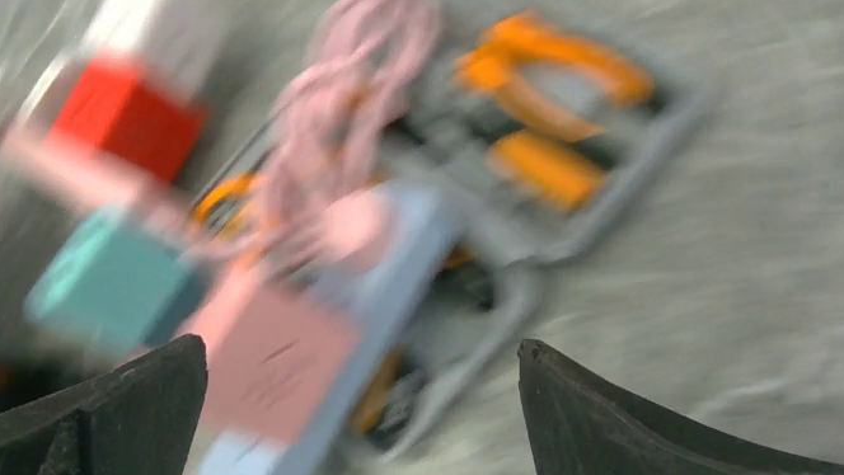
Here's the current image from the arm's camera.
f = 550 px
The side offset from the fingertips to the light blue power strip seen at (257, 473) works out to 4.9 cm left.
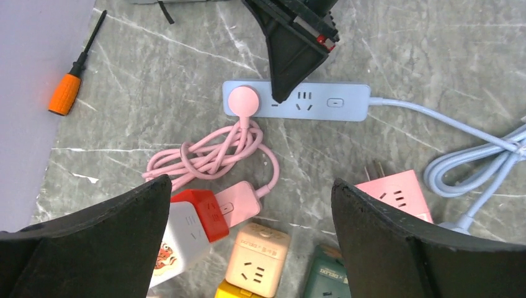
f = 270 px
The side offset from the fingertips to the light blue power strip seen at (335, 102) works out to 9.1 cm right.
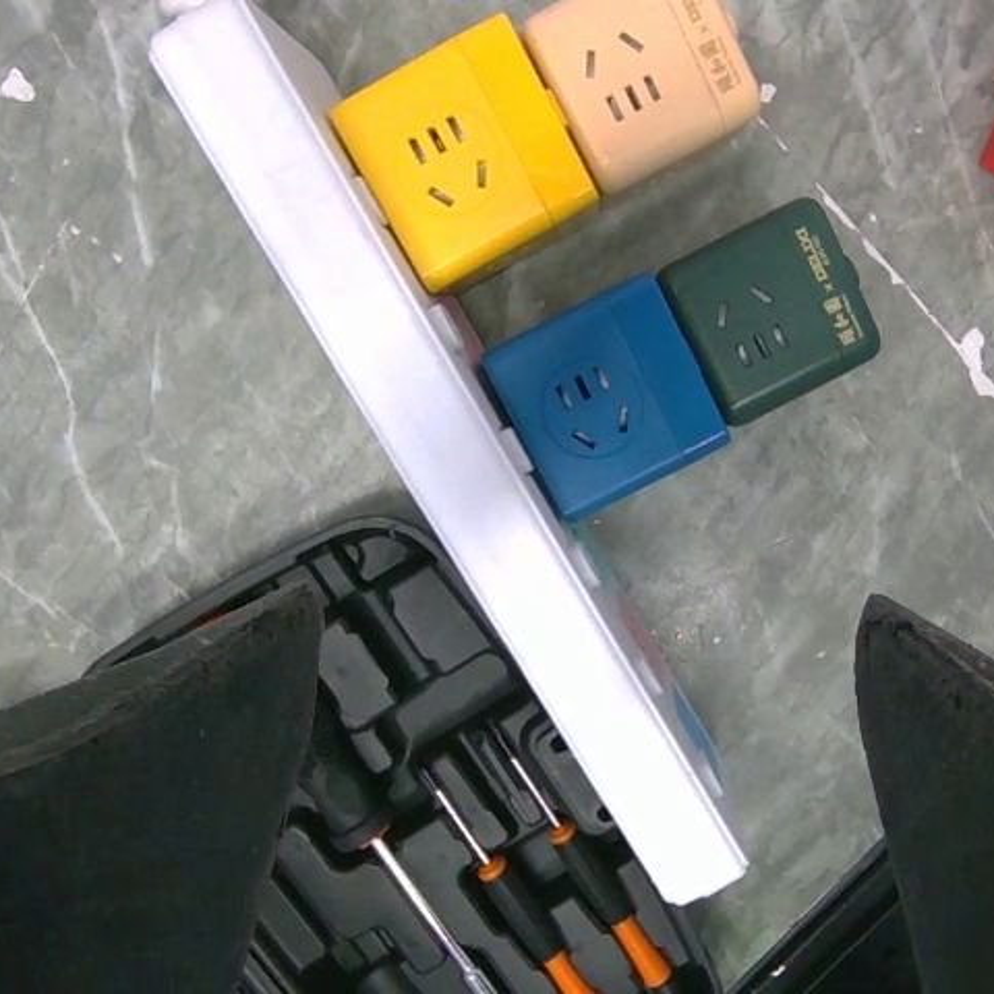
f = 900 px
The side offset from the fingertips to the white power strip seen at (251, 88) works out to 9.5 cm left.
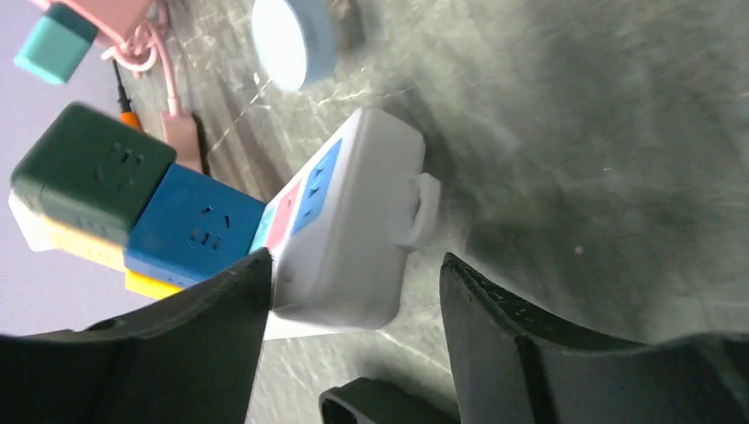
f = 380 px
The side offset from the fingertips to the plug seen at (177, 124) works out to 18.7 cm left.
